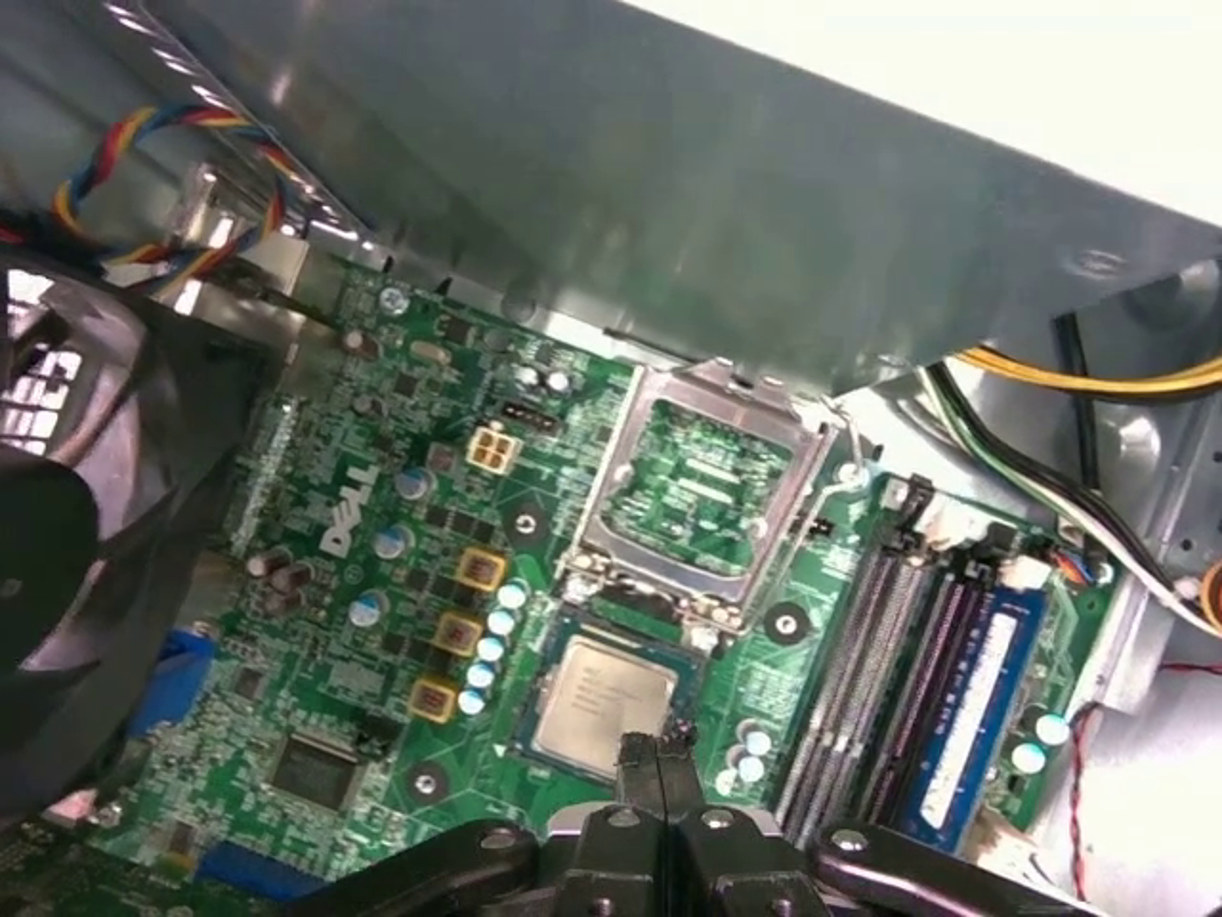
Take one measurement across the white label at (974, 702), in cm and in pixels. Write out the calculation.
Actual size ≈ 5.3 cm
Endpoints: (930, 821), (1007, 616)
Size in the image = √((1007 - 930)² + (821 - 616)²) = 219 px
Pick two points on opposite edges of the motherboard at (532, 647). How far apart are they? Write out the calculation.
Actual size ≈ 22.6 cm
Endpoints: (228, 566), (1041, 783)
Size in the image = √((1041 - 228)² + (783 - 566)²) = 841 px
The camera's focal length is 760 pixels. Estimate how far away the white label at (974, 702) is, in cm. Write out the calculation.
Depth = focal length × actual size / size in the image = 760 × 5.3 / 219 = 18.4 cm
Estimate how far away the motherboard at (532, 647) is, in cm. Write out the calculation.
Depth = focal length × actual size / size in the image = 760 × 22.6 / 841 = 20.4 cm
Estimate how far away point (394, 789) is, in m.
0.204
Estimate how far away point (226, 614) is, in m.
0.205
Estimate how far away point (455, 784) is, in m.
0.204
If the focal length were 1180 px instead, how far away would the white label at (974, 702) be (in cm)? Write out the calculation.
Depth = focal length × actual size / size in the image = 1180 × 5.3 / 219 = 28.6 cm
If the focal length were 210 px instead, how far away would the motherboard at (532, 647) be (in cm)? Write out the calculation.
Depth = focal length × actual size / size in the image = 210 × 22.6 / 841 = 5.6 cm
